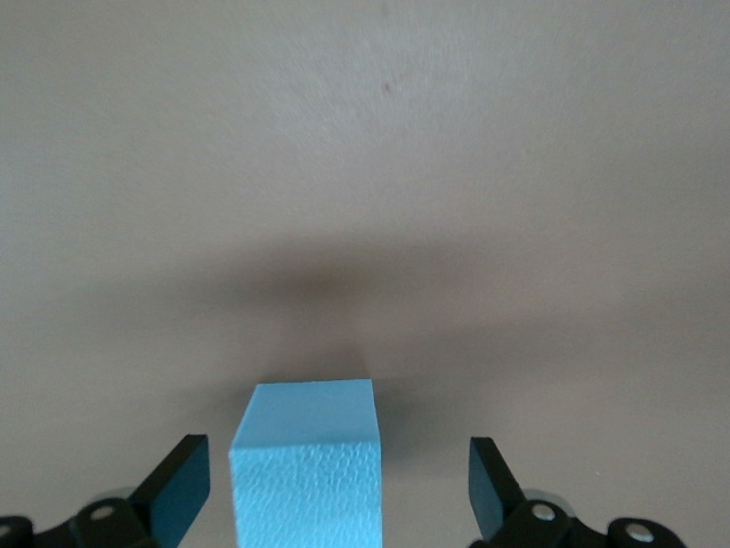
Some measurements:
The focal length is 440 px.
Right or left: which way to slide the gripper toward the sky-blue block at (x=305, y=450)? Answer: Left
